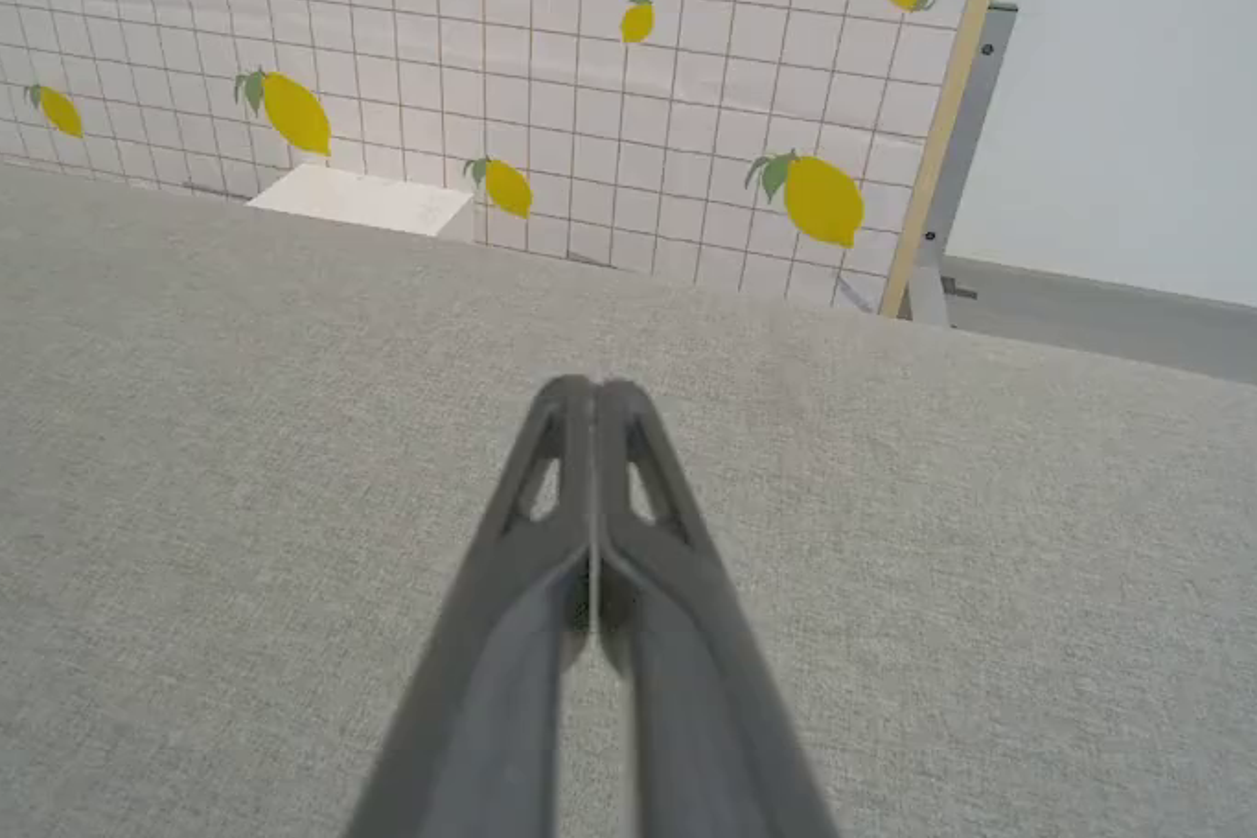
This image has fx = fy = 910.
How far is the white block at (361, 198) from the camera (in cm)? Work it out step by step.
Physical size: about 23.1 cm
Edge pixels: (274, 184), (472, 217)
Size in the image = sqrt((472 - 274)^2 + (217 - 184)^2) = 201 px
Depth = focal length * physical size / size in the image = 910 * 23.1 / 201 = 104.6 cm
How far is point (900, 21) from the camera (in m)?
0.795
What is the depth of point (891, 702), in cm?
24.5
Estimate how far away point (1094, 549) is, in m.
0.301
